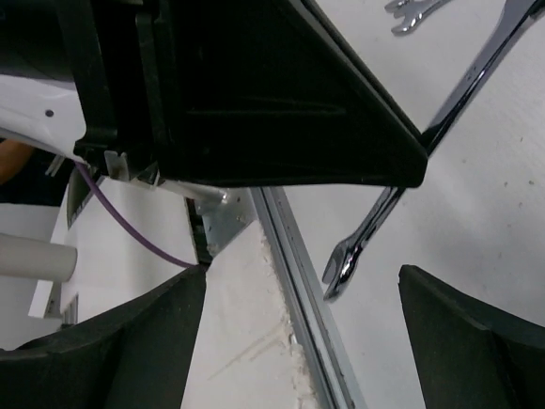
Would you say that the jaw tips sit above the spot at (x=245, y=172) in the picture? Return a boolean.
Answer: false
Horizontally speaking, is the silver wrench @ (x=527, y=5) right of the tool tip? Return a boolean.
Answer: true
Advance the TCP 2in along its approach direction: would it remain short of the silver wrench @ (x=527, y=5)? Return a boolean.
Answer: false
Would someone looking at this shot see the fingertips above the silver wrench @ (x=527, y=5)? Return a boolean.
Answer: false
